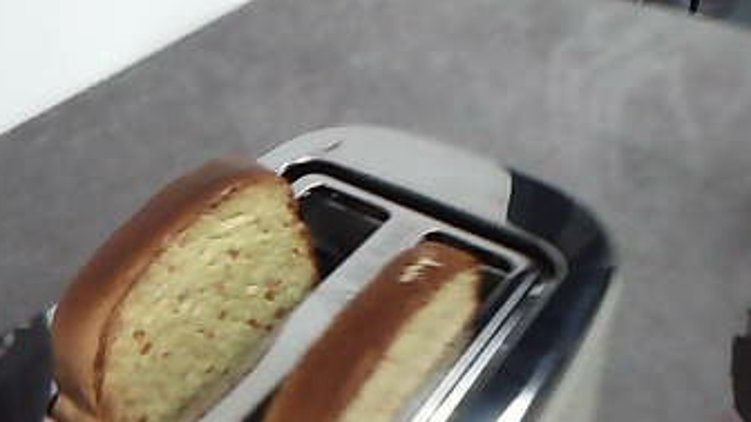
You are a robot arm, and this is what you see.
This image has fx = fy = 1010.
Operator: How far must the arm move sideways so the gripper is aligned with the bread at (184, 311) in inches?
Robot: 2.7 in to the left
Operator: What's the along-axis gap between the gripper tips and the bread at (184, 311) in inches?
Robot: approx. 6.7 in
